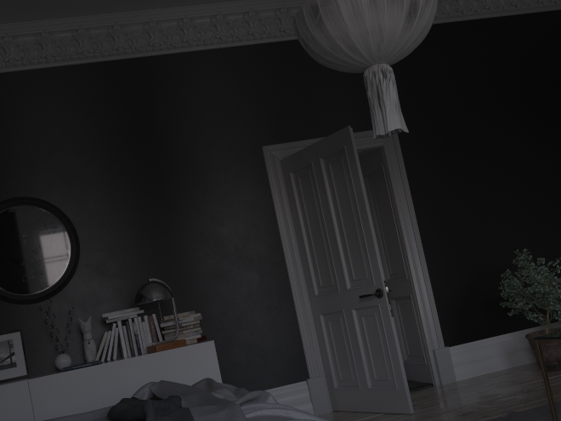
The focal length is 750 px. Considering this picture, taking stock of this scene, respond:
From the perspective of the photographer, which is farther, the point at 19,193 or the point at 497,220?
the point at 497,220

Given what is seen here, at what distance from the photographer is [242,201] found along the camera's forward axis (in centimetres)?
697

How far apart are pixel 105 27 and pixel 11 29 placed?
0.82 metres

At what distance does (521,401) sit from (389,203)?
8.37ft

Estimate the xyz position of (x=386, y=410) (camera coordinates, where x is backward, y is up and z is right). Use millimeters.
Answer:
(-6237, -1655, 876)

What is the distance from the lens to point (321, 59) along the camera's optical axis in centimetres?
419

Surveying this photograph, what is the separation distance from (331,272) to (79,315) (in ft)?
7.34

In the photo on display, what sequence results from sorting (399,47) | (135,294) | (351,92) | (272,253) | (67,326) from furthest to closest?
(351,92) → (272,253) → (135,294) → (67,326) → (399,47)

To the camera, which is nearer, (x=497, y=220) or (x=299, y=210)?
(x=299, y=210)

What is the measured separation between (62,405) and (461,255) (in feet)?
13.4

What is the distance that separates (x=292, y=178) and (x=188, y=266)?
4.17 feet

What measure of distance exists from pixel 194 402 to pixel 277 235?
3.46m

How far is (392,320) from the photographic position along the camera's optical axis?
6.07 m

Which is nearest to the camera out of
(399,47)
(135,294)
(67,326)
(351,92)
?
(399,47)

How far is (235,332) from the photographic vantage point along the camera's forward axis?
6742 mm

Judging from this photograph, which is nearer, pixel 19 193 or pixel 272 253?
pixel 19 193

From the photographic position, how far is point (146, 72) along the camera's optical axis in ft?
22.7

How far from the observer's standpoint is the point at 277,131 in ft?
23.6

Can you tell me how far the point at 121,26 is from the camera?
6864mm

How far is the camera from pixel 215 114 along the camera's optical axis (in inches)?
277

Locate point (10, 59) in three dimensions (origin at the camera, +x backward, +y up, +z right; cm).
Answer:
(-652, 131, -236)

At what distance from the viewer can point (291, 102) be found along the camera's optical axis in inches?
287

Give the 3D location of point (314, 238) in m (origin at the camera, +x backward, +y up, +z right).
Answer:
(-6.86, -0.26, 0.30)
